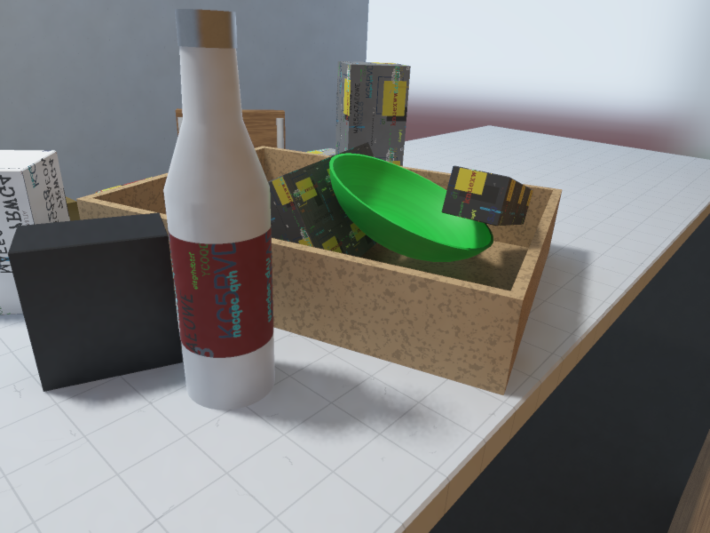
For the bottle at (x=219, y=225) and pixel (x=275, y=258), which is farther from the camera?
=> pixel (x=275, y=258)
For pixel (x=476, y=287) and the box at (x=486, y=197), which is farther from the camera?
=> the box at (x=486, y=197)
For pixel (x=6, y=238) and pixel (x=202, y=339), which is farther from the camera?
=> pixel (x=6, y=238)
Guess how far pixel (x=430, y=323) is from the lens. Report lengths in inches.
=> 14.1 in
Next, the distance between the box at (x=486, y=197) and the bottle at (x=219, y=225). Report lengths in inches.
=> 8.3 in
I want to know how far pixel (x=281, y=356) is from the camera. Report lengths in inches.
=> 15.2 in
